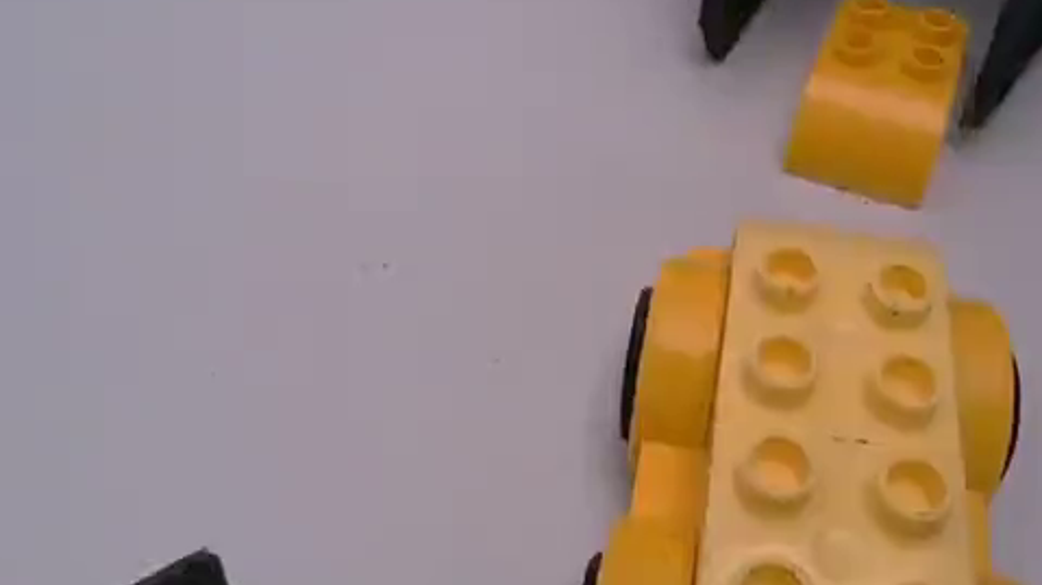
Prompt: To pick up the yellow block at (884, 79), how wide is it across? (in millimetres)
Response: Around 31 mm

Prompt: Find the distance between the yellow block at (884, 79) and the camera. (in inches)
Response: Around 7.5 in

